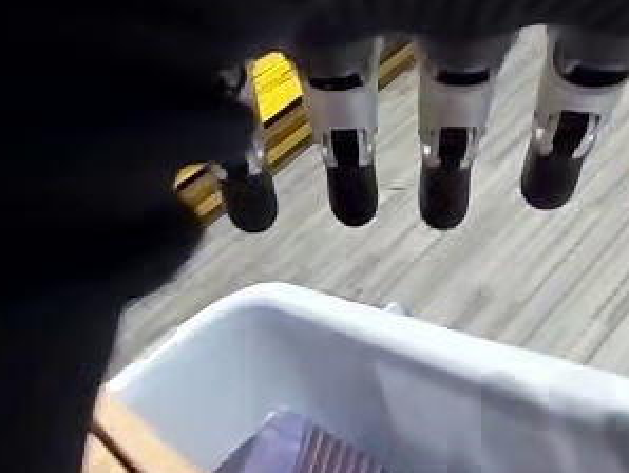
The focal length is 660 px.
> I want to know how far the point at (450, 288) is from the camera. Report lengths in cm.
101.8 cm
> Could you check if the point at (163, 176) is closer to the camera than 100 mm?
yes
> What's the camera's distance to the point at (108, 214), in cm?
6.6 cm
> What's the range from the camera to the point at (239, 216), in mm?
202 mm
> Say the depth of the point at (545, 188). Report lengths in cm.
14.5 cm
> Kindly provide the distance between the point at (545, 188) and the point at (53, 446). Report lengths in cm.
11.1 cm
